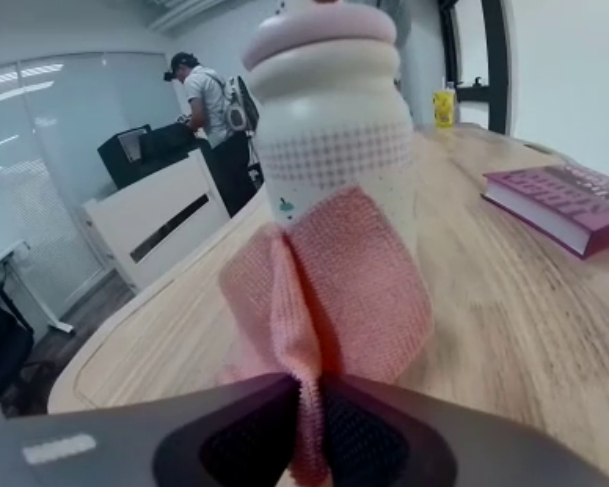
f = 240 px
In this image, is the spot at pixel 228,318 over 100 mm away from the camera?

yes

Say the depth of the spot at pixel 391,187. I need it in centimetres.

approx. 10.0 cm

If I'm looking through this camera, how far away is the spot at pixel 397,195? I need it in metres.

approx. 0.098 m

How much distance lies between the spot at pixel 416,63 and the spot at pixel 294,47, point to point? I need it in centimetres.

approx. 247.9 cm

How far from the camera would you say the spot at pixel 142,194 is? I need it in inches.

approx. 16.0 in

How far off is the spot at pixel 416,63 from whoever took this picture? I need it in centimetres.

approx. 172.2 cm

